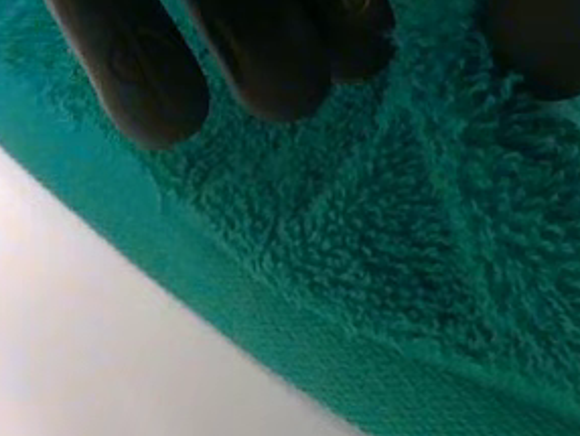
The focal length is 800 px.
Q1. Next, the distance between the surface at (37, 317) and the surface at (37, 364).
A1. Roughly 1.4 centimetres.

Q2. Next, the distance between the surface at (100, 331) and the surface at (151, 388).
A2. Roughly 2.5 centimetres.

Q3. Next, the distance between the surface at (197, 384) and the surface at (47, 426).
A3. Roughly 4.8 centimetres.

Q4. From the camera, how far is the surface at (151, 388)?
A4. Roughly 25.3 centimetres.

